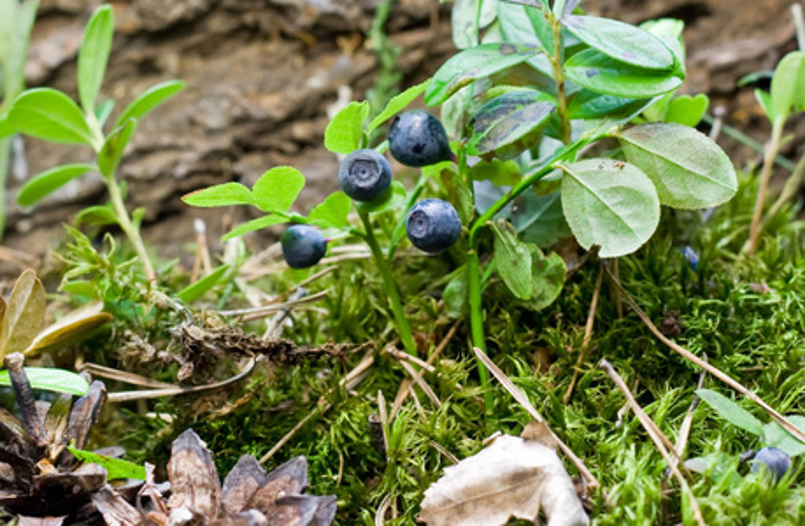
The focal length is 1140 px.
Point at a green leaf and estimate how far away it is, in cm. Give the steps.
Location: (681, 165)
Opposite edges: (621, 132), (732, 195)
Span in the image = √((732 − 621)² + (195 − 132)²) = 128 px
Actual span ≈ 1.4 cm
Depth = focal length × actual span ÷ span in the image = 1140 × 1.4 ÷ 128 = 12.5 cm
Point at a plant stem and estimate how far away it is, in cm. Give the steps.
Location: (390, 288)
Opposite edges: (362, 213), (414, 355)
Span in the image = √((414 − 362)² + (355 − 213)²) = 151 px
Actual span ≈ 1.9 cm
Depth = focal length × actual span ÷ span in the image = 1140 × 1.9 ÷ 151 = 14.3 cm
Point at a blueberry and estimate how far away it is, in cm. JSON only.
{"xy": [418, 139], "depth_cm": 13.1}
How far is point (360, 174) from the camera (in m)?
0.13
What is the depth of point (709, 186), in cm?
12.8
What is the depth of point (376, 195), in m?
0.13
